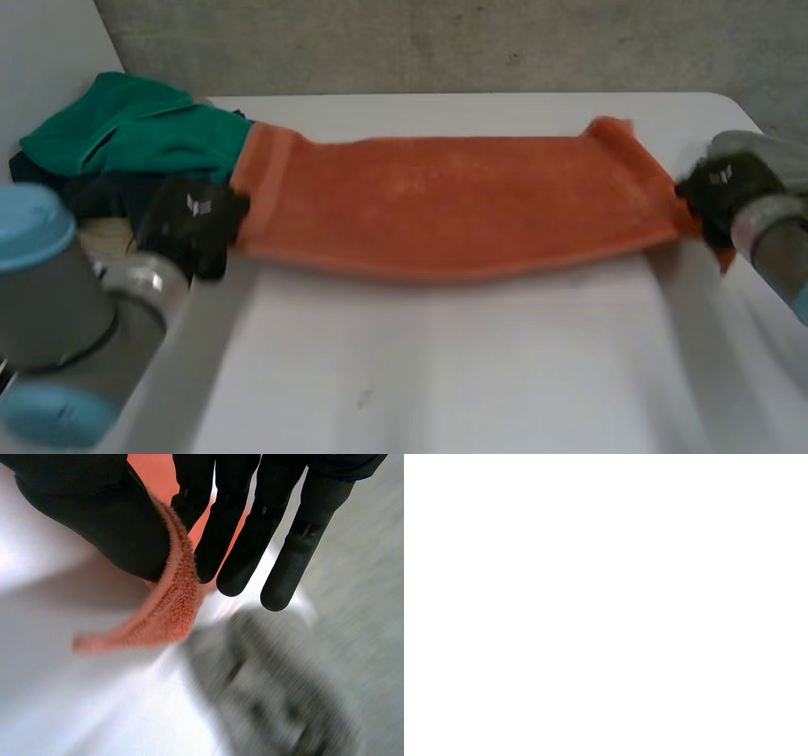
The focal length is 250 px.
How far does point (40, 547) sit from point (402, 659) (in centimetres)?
71.1

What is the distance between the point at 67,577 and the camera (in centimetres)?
18.1

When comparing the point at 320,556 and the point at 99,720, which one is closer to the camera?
the point at 99,720

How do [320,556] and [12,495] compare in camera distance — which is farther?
[320,556]

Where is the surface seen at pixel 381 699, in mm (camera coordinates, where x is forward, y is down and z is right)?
(619, 244, 455)

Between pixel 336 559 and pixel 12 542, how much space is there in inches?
22.33

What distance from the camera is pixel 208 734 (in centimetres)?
21.3

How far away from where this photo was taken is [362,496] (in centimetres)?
47.7

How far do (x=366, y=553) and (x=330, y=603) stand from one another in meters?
0.131

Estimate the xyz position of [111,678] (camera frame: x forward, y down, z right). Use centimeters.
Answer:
(17.5, 5.4, -6.2)

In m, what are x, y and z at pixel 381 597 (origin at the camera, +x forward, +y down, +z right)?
(0.529, -0.013, 0.390)

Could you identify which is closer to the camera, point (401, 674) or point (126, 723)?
point (126, 723)

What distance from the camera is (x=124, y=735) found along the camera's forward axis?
0.538ft

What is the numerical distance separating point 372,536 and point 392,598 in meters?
0.141

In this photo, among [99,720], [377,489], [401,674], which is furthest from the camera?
[401,674]

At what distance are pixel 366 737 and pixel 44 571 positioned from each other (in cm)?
85.6

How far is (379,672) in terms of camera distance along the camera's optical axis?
23.33 inches

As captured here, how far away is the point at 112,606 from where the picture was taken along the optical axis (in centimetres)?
19.7

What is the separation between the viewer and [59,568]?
179 millimetres

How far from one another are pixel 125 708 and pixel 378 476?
0.566 metres

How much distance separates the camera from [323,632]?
61.4cm

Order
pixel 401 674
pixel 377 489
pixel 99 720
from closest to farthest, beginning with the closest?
pixel 99 720 → pixel 377 489 → pixel 401 674

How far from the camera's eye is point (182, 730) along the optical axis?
0.198 metres
